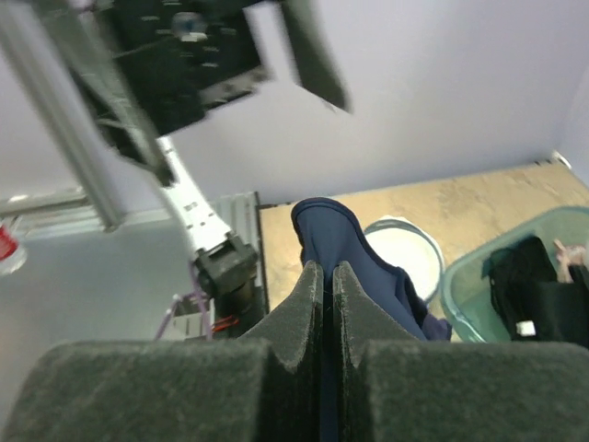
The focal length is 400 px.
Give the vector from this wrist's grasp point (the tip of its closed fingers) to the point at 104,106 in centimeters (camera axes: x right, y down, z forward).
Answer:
(-11.0, -7.7, 6.7)

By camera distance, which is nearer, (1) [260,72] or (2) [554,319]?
(1) [260,72]

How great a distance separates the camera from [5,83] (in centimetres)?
82.5

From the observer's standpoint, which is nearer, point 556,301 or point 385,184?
point 556,301

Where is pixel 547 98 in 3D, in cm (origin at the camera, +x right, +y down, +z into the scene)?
(55.5, -26.9, 82.7)

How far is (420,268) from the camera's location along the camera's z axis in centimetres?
64.3

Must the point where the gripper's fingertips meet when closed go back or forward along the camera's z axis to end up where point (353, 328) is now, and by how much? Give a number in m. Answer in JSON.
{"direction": "back", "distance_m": 0.066}

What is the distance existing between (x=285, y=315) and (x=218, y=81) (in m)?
0.199

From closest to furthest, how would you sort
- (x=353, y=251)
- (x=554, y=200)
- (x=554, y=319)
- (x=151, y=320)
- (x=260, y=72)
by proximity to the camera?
1. (x=353, y=251)
2. (x=260, y=72)
3. (x=554, y=319)
4. (x=151, y=320)
5. (x=554, y=200)

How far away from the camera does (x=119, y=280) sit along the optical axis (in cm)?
76.0

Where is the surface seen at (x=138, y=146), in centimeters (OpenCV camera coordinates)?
(-7.0, -3.3, 18.8)

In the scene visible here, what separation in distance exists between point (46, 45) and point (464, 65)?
72.3 centimetres

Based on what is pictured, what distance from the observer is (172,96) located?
24.2 cm

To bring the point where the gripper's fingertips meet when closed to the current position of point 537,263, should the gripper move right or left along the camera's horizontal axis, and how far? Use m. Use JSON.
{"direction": "right", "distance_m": 0.379}

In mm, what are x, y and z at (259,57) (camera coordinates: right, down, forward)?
(-21, -104, 259)

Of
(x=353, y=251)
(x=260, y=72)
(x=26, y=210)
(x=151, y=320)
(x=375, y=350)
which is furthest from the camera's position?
(x=26, y=210)

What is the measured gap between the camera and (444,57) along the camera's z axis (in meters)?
0.743

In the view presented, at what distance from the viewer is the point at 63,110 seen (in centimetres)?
71.2

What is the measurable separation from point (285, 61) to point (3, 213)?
764mm

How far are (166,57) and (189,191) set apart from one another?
0.360 metres

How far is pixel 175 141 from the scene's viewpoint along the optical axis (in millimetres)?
799

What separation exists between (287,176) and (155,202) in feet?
0.937

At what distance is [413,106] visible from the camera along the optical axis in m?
0.804

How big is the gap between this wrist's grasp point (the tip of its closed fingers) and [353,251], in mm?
15

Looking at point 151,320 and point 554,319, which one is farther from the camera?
point 151,320

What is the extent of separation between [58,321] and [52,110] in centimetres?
35.2

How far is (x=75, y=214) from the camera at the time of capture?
91.9 cm
